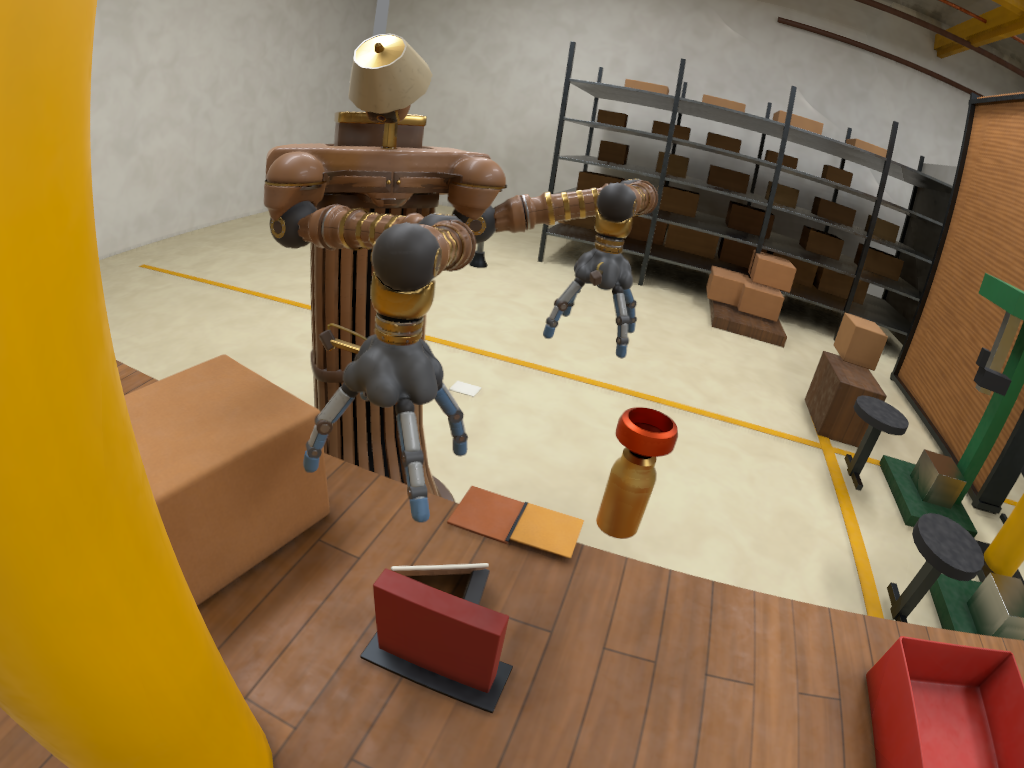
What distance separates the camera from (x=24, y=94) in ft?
0.482

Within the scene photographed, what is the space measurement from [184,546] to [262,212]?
8.093 meters

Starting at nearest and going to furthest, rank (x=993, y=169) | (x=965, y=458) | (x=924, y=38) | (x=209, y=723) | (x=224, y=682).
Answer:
(x=209, y=723), (x=224, y=682), (x=965, y=458), (x=993, y=169), (x=924, y=38)

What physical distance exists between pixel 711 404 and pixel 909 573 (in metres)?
1.805

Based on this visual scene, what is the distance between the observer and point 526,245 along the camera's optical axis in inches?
273.56

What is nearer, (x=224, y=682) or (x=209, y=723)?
(x=209, y=723)

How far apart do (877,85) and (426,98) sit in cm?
763.8

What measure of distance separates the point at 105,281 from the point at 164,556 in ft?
18.558

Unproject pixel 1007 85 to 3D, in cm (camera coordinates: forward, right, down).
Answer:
(472.9, 809.3, -487.5)

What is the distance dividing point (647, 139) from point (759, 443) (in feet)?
20.095

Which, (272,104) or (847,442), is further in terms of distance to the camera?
(272,104)

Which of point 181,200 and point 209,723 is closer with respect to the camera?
point 209,723

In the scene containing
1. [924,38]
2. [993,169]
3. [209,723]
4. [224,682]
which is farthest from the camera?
[924,38]

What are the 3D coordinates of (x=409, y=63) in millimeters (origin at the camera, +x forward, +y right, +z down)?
(1016, -232, -726)

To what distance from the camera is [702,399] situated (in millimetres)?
3560

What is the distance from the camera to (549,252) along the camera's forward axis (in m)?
6.760

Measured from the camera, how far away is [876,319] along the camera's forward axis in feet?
17.189

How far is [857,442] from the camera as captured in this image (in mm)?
3200

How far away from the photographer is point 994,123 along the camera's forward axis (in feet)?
9.253

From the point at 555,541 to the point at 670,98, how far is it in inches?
216.53

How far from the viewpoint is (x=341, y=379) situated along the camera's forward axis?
5.051ft

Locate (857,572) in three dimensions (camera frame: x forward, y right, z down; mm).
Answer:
(2110, 1736, 947)

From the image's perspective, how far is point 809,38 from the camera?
231.18 inches
